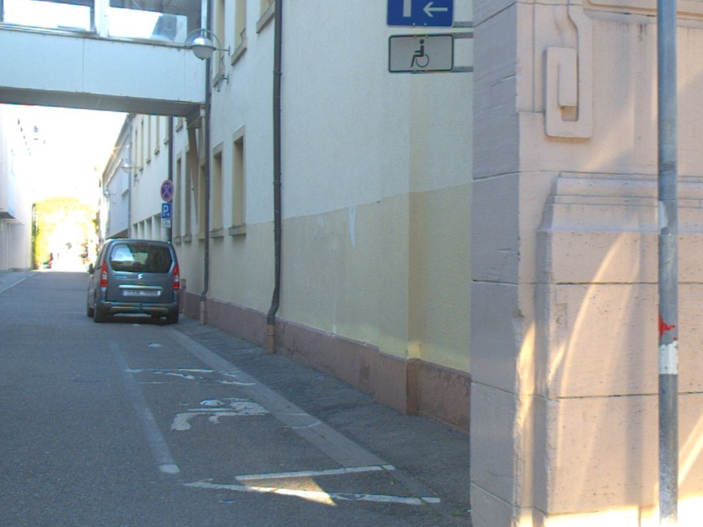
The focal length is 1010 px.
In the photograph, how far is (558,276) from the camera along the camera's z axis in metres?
3.17

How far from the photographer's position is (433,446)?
21.8 feet

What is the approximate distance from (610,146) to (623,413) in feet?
2.76

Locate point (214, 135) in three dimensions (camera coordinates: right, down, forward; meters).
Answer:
(-2.81, -2.53, 21.14)

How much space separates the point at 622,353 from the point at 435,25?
3290mm

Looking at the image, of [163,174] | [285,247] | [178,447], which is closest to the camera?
[178,447]

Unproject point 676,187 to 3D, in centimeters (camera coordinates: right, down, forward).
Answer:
(99, -22, 302)

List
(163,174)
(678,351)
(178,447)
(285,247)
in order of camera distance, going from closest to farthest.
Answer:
(678,351) < (178,447) < (285,247) < (163,174)

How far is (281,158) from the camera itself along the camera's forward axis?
45.7 feet

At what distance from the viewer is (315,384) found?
398 inches

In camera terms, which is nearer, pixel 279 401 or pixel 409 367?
pixel 409 367

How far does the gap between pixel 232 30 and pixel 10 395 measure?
1087 cm

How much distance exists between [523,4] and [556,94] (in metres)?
0.30

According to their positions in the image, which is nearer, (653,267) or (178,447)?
(653,267)

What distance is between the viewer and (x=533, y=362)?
3241mm

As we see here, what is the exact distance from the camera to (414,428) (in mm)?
7342

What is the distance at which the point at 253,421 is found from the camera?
7930 millimetres

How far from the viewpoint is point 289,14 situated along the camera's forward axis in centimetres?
1373

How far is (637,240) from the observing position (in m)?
3.23

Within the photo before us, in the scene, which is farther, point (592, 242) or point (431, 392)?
point (431, 392)

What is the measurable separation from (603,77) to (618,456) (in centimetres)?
118

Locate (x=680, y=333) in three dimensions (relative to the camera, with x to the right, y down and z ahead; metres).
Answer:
(0.99, 0.20, 2.97)

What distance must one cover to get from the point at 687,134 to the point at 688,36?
13.0 inches
